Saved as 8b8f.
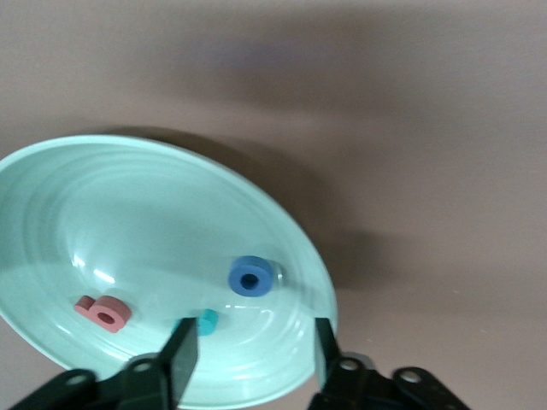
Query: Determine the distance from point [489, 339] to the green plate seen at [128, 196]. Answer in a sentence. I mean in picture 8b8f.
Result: The distance is about 0.228 m.
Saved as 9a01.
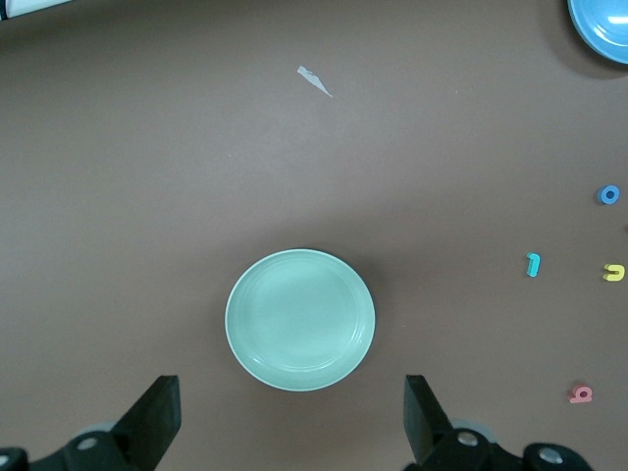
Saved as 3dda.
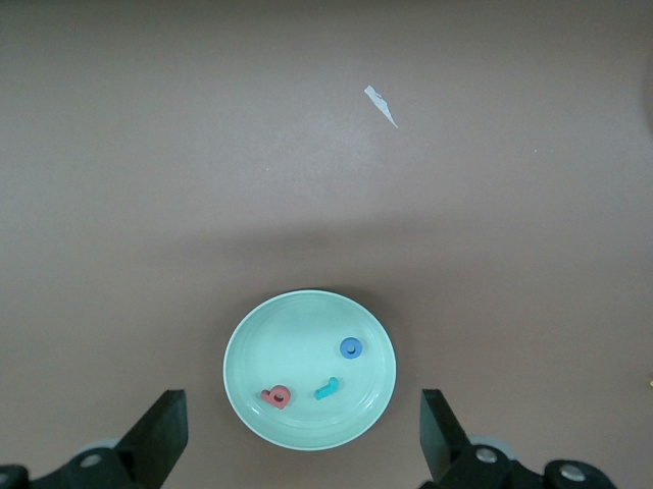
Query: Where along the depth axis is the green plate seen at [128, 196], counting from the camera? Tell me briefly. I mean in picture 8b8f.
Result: Roughly 0.171 m from the viewpoint.
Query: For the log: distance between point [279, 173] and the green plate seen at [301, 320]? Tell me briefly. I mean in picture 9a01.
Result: ~0.202 m
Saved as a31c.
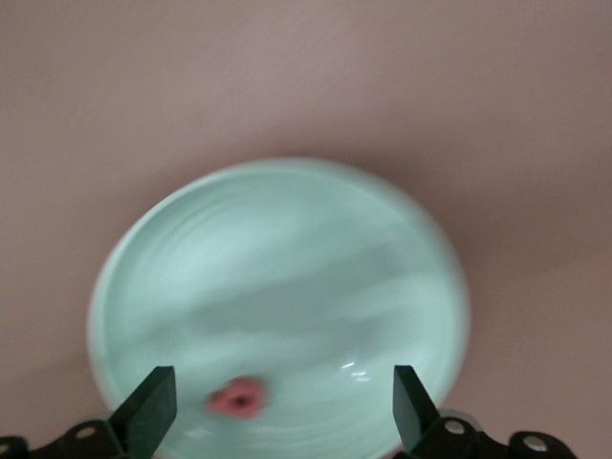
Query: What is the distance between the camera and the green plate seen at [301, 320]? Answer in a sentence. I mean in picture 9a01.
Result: The green plate seen at [301, 320] sits about 0.525 m away.
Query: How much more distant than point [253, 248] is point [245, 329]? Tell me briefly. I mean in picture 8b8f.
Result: Estimated 0.033 m.
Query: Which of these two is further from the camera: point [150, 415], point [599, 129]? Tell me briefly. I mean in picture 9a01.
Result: point [599, 129]
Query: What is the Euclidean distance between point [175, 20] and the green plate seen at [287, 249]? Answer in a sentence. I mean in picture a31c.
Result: That's roughly 0.124 m.
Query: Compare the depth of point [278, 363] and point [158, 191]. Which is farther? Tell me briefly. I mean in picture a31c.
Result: Point [278, 363].
